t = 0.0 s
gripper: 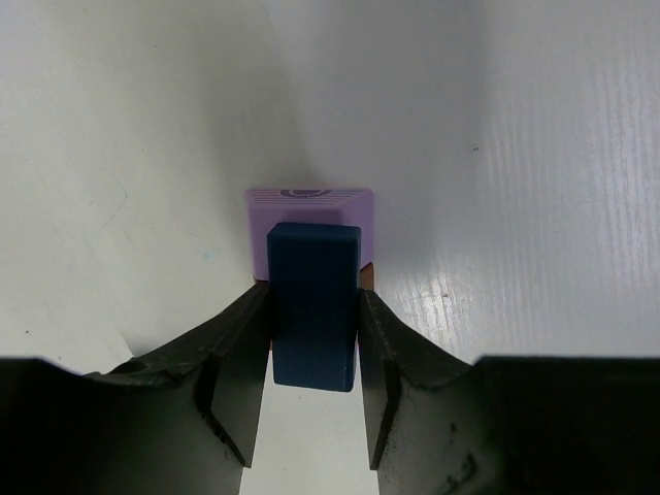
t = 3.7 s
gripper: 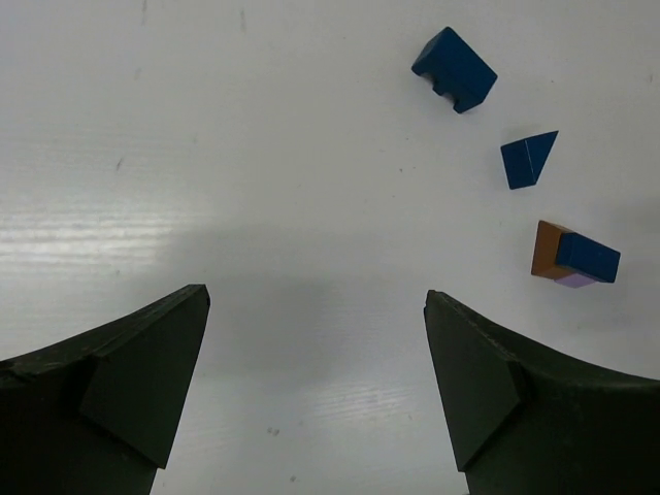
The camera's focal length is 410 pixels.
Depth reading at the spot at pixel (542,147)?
342 mm
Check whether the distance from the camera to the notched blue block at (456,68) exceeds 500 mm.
No
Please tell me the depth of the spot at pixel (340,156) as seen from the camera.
311 mm
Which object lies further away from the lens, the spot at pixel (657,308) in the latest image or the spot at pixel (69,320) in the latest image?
The spot at pixel (657,308) in the latest image
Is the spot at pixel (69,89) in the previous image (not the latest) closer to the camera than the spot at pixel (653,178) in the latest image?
Yes
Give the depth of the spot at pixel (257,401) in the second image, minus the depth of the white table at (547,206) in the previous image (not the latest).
140 mm
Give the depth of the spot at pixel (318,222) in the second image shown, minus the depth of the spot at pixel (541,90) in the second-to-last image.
169 mm
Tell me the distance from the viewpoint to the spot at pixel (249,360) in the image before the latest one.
106 mm
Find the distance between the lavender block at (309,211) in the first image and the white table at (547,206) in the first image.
88 mm
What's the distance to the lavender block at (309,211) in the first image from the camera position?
141 mm
